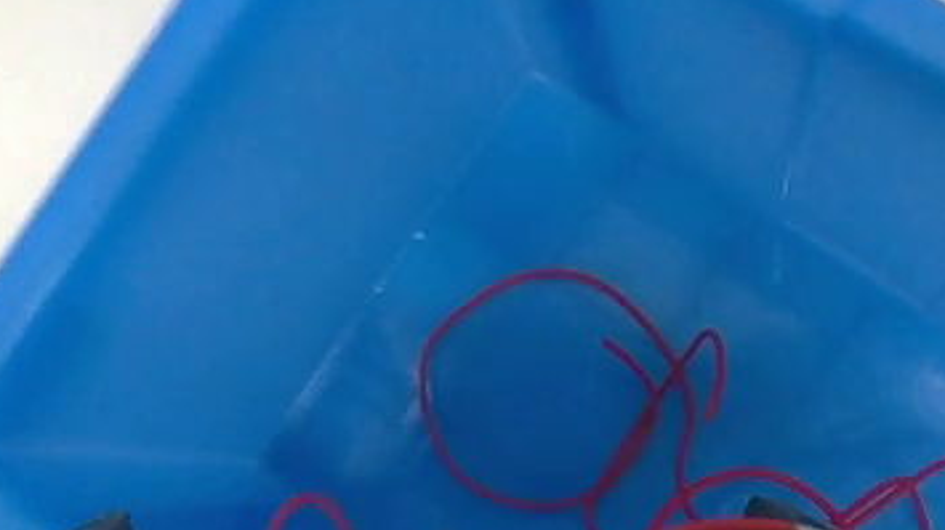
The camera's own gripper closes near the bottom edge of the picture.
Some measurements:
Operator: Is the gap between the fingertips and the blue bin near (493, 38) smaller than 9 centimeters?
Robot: no
